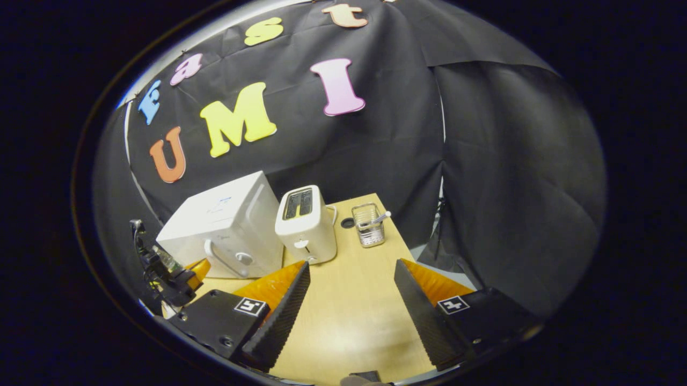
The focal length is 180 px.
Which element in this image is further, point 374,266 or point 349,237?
point 349,237

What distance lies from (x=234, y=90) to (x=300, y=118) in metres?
0.376

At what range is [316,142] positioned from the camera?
0.678 metres

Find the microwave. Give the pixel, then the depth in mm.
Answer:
[225, 231], 293 mm

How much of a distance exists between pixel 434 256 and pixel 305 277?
47.26 inches

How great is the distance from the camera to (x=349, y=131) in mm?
672

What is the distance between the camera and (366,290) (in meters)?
0.350

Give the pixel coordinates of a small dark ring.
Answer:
[348, 222]

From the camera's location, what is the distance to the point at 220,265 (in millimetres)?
355

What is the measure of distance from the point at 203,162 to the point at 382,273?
909 millimetres

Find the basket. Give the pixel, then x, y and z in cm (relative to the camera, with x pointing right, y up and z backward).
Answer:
(368,225), at (5.9, -8.6, -44.2)

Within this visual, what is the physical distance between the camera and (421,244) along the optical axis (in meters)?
1.151

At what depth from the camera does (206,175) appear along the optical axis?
2.062 ft

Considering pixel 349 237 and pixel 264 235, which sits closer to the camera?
pixel 264 235

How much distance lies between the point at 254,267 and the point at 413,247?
1.093m

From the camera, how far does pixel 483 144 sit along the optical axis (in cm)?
49.2

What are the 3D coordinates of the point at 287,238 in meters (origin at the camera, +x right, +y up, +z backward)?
(-0.142, -0.115, -0.387)

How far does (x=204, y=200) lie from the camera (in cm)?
44.1

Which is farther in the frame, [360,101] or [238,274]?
[360,101]

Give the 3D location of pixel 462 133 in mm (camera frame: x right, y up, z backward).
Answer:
(514, 321, -575)
